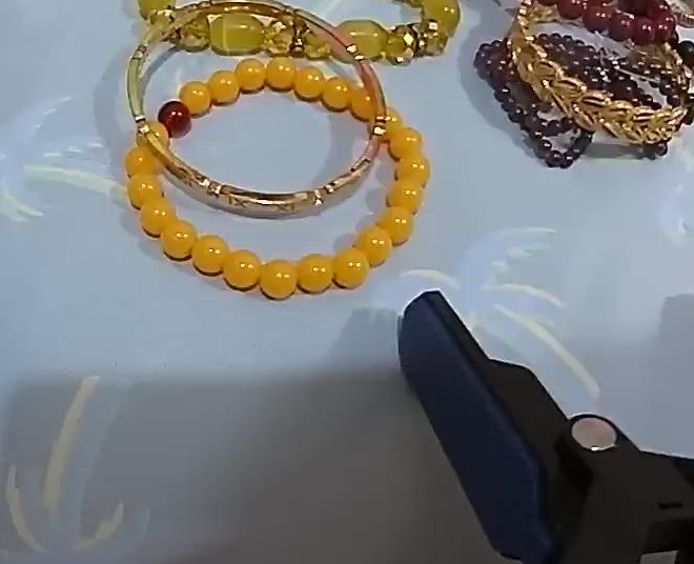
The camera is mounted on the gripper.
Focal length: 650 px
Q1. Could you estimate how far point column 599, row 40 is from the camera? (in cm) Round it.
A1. 16

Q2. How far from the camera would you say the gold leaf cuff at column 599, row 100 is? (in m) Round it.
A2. 0.14

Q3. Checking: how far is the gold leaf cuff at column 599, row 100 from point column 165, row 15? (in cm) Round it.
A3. 11

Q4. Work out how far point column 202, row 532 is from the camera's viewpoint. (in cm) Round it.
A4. 11

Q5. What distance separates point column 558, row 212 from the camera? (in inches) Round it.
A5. 6

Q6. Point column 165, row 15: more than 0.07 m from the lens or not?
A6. yes

